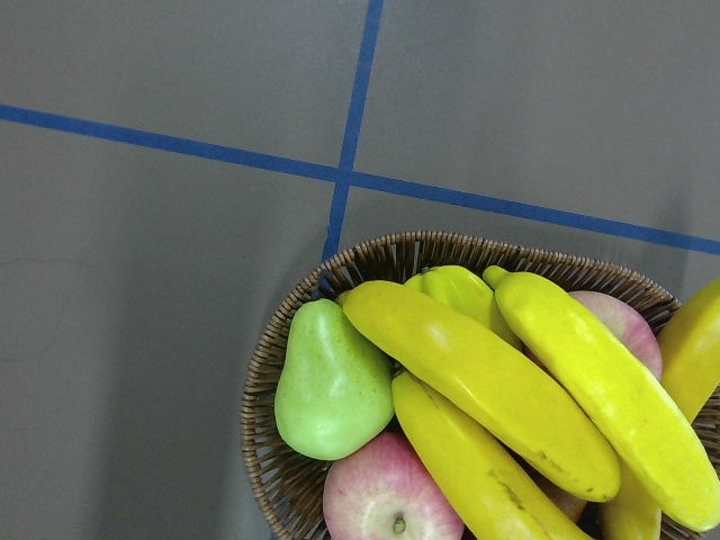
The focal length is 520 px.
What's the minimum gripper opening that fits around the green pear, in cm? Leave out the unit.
6.3
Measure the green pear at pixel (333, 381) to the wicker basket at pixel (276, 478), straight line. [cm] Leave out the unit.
8.6
